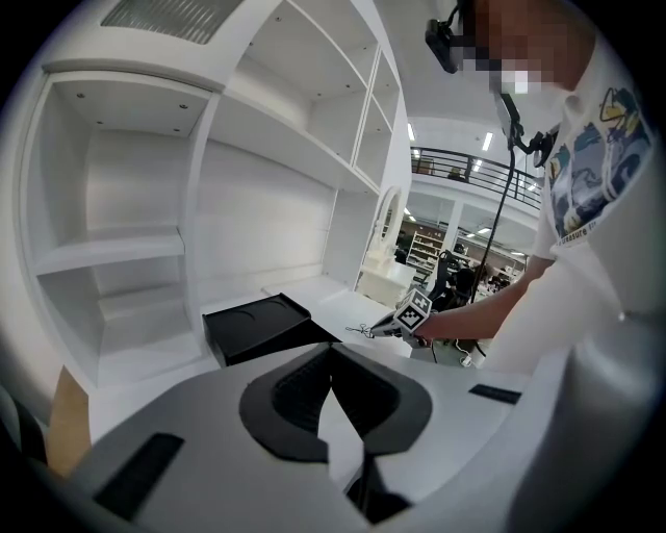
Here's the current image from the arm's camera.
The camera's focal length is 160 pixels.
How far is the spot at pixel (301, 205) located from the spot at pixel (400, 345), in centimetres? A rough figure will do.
67 centimetres
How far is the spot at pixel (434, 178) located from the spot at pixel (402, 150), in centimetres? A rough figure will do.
252 centimetres
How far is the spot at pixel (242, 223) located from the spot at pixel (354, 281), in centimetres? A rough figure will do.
59 centimetres
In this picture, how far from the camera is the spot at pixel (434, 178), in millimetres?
2991 millimetres
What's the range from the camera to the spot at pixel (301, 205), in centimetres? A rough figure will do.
65 centimetres
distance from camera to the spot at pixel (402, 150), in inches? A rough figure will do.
53 inches
